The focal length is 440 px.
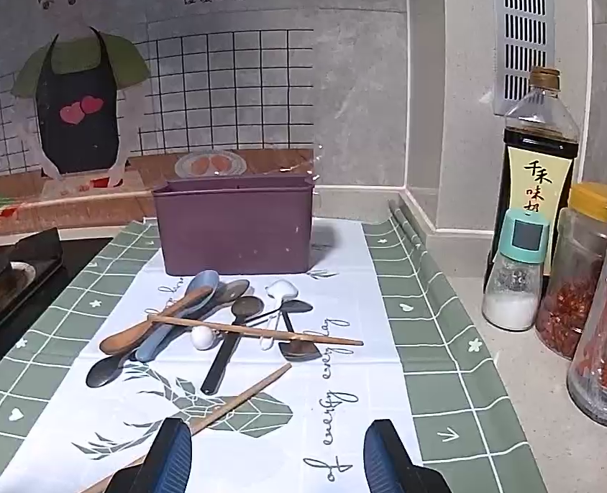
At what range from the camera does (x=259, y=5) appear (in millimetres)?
605

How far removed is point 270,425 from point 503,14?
0.493 m

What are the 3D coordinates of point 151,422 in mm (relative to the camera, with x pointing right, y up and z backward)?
(-114, -130, -298)

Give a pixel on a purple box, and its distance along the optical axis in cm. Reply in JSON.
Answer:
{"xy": [235, 222], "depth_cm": 50.6}

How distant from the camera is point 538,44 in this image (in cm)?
43.3

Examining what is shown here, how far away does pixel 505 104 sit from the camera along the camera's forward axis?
0.465 metres

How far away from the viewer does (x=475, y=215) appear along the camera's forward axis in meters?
0.518

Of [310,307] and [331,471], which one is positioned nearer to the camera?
[331,471]

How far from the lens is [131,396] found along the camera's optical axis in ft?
1.070

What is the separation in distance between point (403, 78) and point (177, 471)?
664 mm

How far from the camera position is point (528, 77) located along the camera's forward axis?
1.474 ft

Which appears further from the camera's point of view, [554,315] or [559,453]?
[554,315]

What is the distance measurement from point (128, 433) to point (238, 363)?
11.6 centimetres

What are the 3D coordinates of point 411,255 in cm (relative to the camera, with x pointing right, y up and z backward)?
(14.0, -0.9, -56.1)

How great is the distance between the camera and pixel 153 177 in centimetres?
71.0

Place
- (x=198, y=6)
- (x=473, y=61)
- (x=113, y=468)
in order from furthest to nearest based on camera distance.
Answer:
(x=198, y=6) > (x=473, y=61) > (x=113, y=468)

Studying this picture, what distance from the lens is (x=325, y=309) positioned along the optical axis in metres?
0.456

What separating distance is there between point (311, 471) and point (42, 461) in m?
0.197
